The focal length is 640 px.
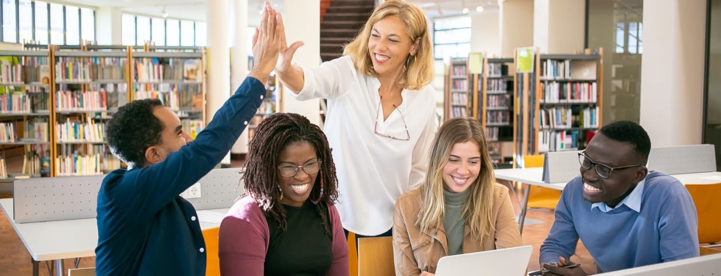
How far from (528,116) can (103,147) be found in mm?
6002

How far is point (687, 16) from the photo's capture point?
25.1 feet

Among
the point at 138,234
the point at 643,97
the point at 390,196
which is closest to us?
the point at 138,234

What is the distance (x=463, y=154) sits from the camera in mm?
2301

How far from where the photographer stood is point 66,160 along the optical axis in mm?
8344

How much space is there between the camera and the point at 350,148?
7.41 ft

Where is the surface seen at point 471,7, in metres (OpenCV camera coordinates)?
(3.00, -3.53, 17.31)

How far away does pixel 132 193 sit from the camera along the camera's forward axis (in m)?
1.52

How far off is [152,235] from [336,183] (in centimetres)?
67

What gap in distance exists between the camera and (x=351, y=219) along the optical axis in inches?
90.6

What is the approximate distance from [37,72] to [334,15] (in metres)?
5.70

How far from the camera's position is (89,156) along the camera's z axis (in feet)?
27.6

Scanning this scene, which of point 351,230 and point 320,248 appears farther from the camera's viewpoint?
point 351,230

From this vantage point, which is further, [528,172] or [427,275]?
[528,172]

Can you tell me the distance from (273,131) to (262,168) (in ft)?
0.39

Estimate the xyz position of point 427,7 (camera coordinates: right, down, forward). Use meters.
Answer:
(1.79, -3.49, 17.14)

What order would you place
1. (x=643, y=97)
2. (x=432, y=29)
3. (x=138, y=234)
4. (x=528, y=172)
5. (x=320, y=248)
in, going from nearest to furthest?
(x=138, y=234), (x=320, y=248), (x=528, y=172), (x=643, y=97), (x=432, y=29)

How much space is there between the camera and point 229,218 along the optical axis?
1.86m

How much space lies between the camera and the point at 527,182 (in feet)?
15.6

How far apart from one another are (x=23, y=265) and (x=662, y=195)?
4.75 metres

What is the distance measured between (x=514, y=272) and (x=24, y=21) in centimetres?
1581

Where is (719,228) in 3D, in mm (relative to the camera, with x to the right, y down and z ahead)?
(2312, 580, 4125)

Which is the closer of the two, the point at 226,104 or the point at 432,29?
the point at 226,104
